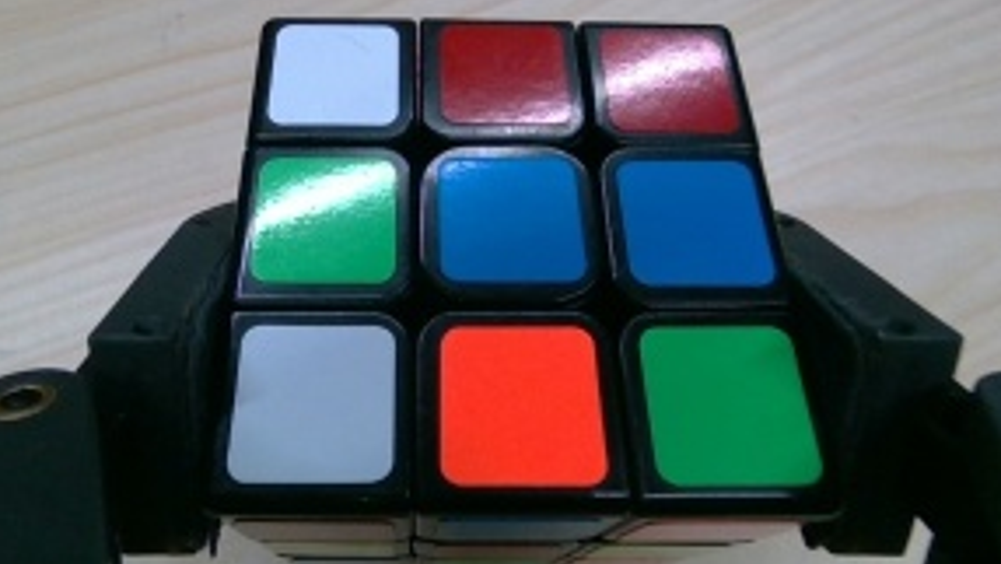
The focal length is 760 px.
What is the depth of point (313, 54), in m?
0.089
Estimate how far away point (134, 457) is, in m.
0.069
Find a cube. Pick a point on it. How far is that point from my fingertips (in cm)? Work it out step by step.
Where the fingertips would meet: pixel (488, 268), depth ≈ 11.4 cm
Cube: pixel (516, 278), depth ≈ 7.5 cm
Ahead = object depth - fingertip depth = 7.5 - 11.4 = -3.9 cm
Right of the fingertips ≈ 0.0 cm
Down from the fingertips ≈ -0.1 cm
Straight-line distance = sqrt(ahead^2 + right^2 + down^2) = sqrt((-3.9)^2 + 0.0^2 + (-0.1)^2) = 3.9 cm
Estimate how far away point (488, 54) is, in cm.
9.0
